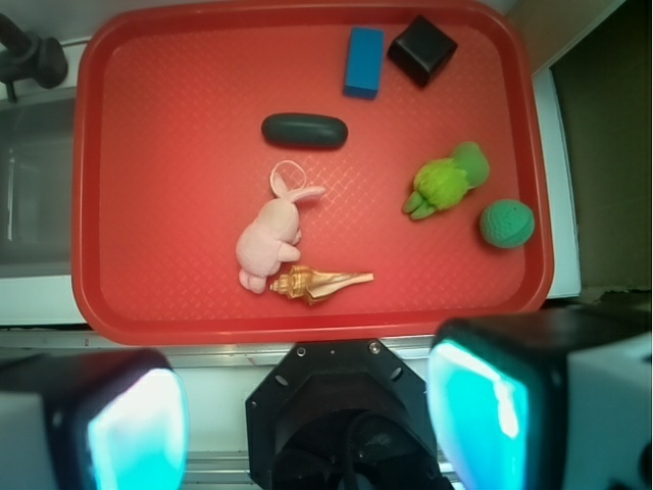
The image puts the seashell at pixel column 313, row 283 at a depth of 26 centimetres.
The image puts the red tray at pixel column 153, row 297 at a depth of 28 centimetres.
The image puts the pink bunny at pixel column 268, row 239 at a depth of 26 centimetres.
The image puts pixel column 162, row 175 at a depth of 29 centimetres.
